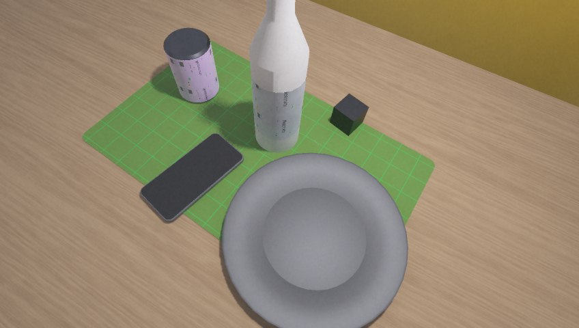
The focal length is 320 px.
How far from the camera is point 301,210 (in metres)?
0.490

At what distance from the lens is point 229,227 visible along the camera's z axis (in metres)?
0.458

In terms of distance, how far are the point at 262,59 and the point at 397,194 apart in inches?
12.00

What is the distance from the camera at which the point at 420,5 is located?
77.6cm

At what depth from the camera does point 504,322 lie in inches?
17.00

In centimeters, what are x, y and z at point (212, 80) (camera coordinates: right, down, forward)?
(-13.5, -14.8, 56.0)

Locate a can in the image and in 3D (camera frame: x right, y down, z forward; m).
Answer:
[192,64], at (-0.155, -0.158, 0.504)

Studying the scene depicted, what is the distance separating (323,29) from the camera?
708 millimetres

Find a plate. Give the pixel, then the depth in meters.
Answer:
(315,243), 0.466 meters

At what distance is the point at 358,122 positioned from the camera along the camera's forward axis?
1.844 ft

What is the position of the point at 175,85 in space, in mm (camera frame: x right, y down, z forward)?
(-217, -149, 605)

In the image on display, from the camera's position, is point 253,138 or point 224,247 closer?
point 224,247

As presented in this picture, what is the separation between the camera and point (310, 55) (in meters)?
0.666

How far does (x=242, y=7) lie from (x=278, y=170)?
1.445 feet

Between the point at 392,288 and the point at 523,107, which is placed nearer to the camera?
the point at 392,288

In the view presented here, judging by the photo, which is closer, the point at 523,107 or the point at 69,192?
the point at 69,192

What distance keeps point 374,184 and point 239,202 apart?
21.2 centimetres

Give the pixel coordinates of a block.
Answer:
[348,114]

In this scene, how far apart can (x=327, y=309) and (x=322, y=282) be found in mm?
36

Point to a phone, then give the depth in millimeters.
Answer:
[191, 177], 503 millimeters

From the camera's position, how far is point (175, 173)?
1.659 ft
